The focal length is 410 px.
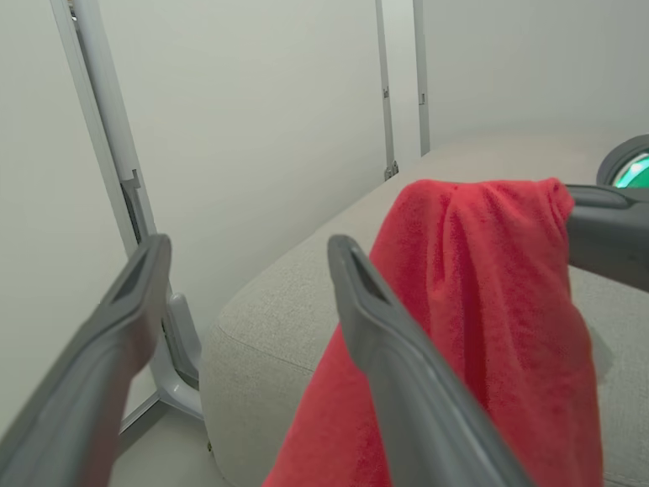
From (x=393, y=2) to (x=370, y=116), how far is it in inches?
15.05

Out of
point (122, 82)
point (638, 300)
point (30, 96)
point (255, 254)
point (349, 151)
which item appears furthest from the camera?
point (349, 151)

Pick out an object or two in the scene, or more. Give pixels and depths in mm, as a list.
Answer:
- red garment [480, 304]: 150 mm

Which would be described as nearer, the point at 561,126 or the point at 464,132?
the point at 561,126

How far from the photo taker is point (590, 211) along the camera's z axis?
14.8 centimetres

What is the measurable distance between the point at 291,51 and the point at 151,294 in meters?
1.047

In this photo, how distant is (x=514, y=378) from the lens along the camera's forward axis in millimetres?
144

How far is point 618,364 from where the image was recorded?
14.23 inches

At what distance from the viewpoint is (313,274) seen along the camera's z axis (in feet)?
1.818

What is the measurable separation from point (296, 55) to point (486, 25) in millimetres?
626

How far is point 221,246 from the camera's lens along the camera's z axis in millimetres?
889

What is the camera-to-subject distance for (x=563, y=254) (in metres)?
0.148

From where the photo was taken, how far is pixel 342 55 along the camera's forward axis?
1212 millimetres

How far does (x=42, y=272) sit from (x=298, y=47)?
80.4 cm

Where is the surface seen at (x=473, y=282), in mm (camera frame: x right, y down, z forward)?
(51, 13, 152)

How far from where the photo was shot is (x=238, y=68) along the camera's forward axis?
0.853 meters

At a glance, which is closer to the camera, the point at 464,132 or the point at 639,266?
the point at 639,266

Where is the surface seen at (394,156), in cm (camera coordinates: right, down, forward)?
(27.0, -33.6, 162.6)
